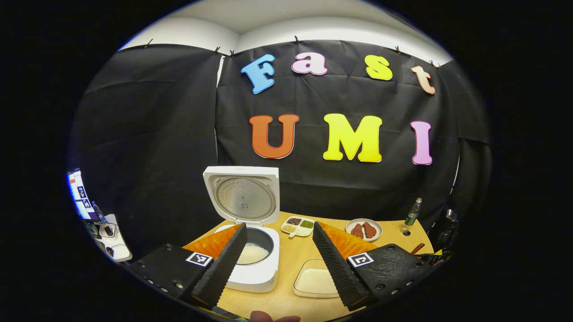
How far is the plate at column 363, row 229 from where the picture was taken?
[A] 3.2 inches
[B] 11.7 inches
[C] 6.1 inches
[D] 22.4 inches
D
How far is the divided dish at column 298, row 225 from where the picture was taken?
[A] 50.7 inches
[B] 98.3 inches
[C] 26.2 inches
C
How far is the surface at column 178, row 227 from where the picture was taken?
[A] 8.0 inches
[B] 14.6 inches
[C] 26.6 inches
C
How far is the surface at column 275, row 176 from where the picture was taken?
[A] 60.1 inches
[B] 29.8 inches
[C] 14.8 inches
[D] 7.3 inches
C
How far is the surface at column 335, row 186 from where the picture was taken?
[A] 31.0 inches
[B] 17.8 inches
A
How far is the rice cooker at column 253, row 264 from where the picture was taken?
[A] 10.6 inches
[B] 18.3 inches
A
